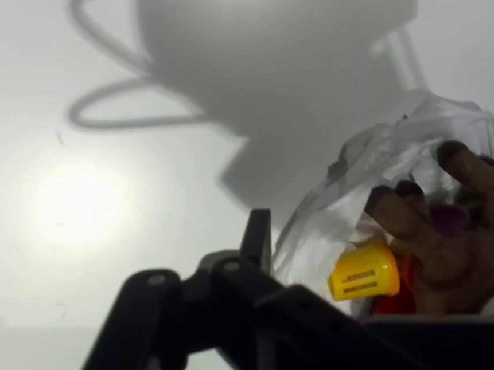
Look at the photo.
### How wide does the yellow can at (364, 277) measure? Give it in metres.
0.052 metres.

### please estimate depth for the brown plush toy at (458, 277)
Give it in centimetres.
27.8 centimetres.

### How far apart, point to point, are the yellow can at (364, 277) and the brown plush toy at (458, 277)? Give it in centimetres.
7.7 centimetres.

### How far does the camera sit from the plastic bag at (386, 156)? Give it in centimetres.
31.8 centimetres.

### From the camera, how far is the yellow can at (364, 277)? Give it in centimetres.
32.9 centimetres.

